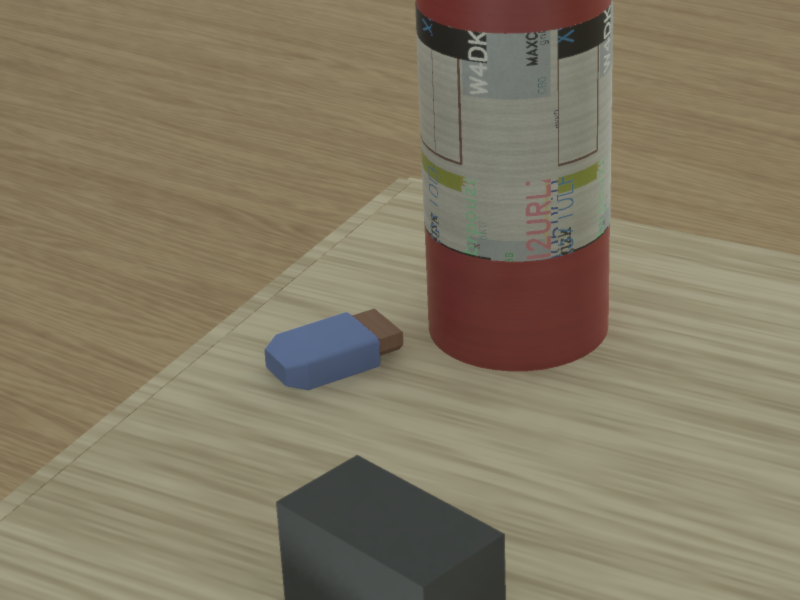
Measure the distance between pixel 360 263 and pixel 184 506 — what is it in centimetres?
15.4

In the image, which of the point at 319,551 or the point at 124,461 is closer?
the point at 319,551

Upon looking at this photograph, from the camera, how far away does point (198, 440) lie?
0.58 meters

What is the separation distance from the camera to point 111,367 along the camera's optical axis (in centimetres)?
280.7

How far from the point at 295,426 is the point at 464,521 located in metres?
0.12

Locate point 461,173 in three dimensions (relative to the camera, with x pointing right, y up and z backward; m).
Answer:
(0.019, 0.039, -0.582)

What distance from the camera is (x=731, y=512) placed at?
53.8cm

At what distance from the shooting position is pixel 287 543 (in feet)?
1.61

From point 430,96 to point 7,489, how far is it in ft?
6.74

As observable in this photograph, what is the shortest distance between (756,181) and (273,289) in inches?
105.74

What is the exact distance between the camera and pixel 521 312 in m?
0.60

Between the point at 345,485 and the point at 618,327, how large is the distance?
0.17m

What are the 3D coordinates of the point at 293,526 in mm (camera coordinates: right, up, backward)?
(-27, -58, -486)

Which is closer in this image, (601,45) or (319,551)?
(319,551)

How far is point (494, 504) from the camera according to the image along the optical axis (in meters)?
0.55

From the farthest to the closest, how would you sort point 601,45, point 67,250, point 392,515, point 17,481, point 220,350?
point 67,250
point 17,481
point 220,350
point 601,45
point 392,515

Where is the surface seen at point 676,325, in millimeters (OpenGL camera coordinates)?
(92, -8, -631)

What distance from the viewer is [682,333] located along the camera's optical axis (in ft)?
2.06

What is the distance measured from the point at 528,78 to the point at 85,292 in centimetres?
251.1

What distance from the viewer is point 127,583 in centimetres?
52.1

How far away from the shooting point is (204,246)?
313.5cm

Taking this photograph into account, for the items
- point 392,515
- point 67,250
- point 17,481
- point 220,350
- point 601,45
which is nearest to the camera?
point 392,515

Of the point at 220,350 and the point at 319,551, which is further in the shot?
the point at 220,350
